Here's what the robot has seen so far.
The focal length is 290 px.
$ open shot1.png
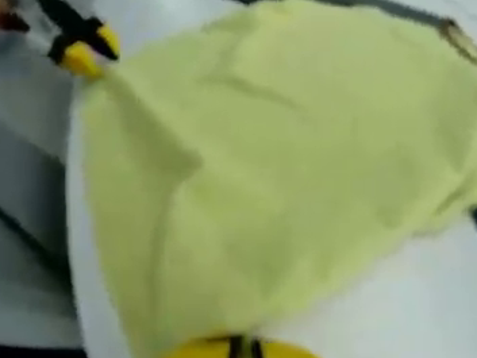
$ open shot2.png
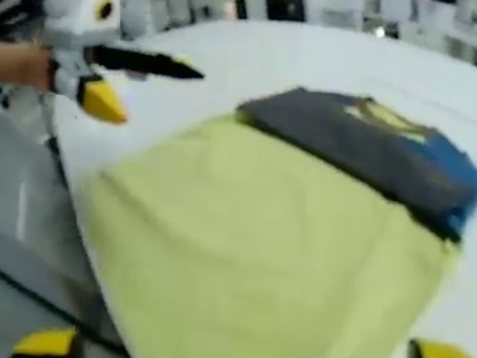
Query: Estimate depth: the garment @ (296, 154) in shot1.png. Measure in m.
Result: 0.166 m or so.
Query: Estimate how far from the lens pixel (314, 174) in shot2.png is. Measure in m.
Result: Looks like 0.289 m.
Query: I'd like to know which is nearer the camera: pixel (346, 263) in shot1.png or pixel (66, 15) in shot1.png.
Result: Pixel (346, 263) in shot1.png is closer to the camera.
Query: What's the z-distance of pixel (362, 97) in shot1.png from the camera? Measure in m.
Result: About 0.186 m.
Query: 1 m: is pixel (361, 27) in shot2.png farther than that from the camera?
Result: yes
